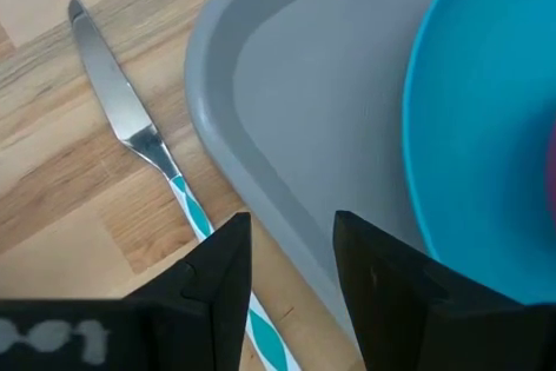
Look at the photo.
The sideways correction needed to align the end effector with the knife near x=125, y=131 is eighty millimetres left.
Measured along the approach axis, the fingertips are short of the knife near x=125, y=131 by eighty-nine millimetres.
